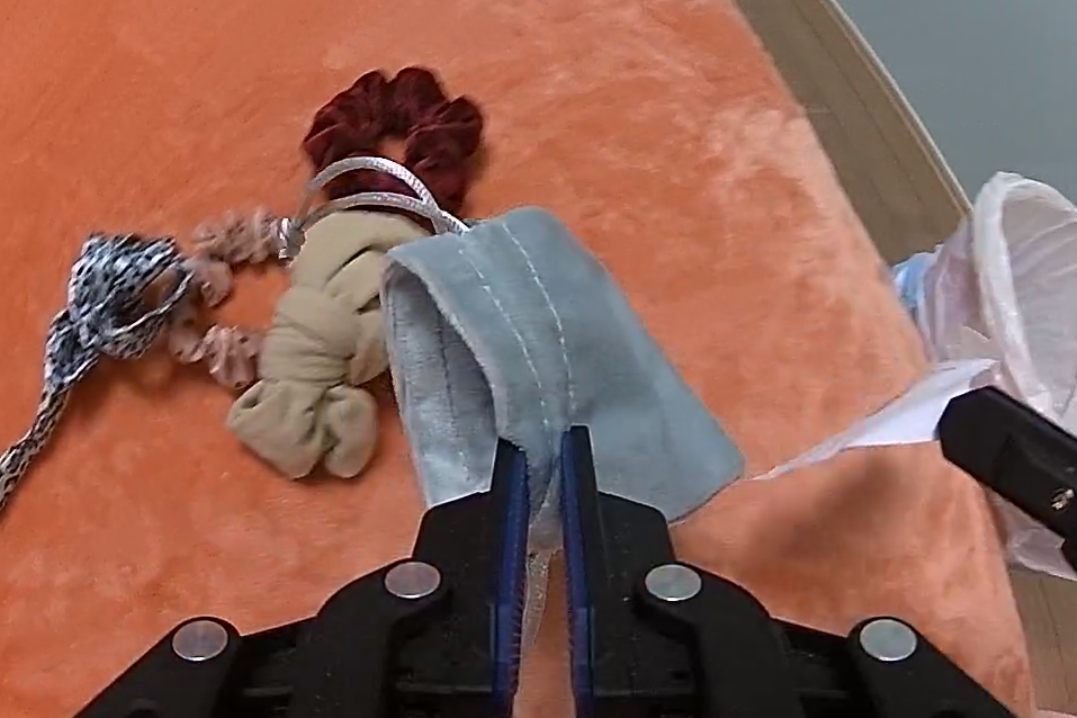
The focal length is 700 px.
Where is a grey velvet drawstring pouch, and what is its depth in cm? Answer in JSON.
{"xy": [513, 339], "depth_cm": 12.0}
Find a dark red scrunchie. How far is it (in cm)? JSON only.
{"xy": [406, 105], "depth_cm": 30.4}
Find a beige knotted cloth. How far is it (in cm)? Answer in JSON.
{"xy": [306, 415], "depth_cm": 20.5}
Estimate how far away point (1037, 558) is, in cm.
30.0
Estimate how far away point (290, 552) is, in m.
0.21
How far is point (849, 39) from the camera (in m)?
1.34
